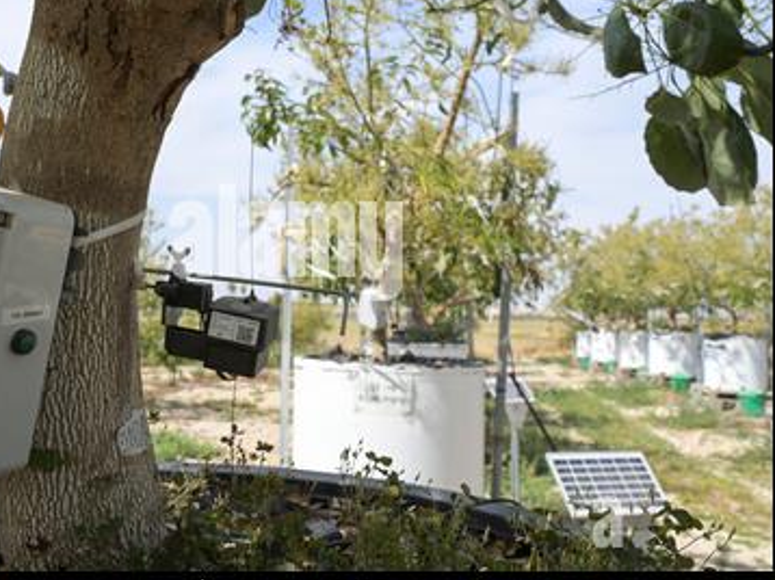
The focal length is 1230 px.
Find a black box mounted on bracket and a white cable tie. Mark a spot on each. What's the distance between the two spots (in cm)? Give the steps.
Black box mounted on bracket: pixel (217, 327), depth ≈ 133.1 cm
White cable tie: pixel (109, 232), depth ≈ 123.2 cm
Difference in the image plane ≈ 14.3 cm
Depth difference = 133.1 - 123.2 = 9.9 cm
Distance = √(difference in the image plane² + depth difference²) = √(14.3² + 9.9²) = 17.4 cm
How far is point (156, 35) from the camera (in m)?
1.217
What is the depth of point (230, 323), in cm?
132.6
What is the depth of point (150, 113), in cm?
125.2
